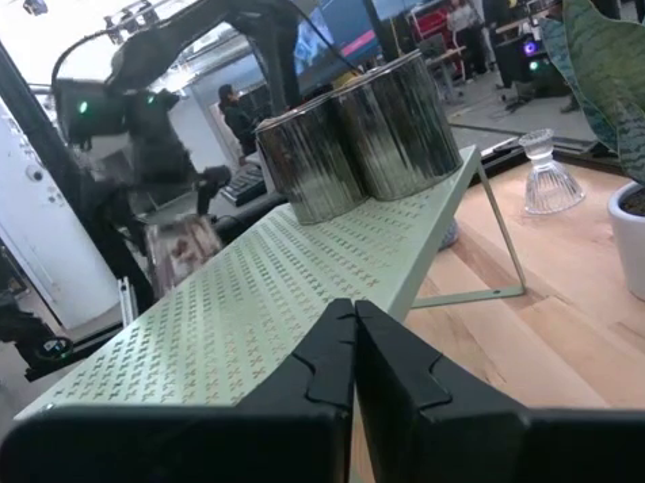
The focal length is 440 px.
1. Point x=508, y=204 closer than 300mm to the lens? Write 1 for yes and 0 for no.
0
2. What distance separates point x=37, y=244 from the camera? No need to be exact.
Somewhere near 3467mm.
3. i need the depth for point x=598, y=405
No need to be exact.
It's roughly 287mm from the lens.
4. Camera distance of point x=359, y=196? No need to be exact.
About 378mm from the camera.
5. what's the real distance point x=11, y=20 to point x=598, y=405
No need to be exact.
Straight line: 4752mm.
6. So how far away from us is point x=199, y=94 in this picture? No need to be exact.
That's 3647mm.
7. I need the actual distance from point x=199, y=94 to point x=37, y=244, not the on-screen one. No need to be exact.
I get 1803mm.
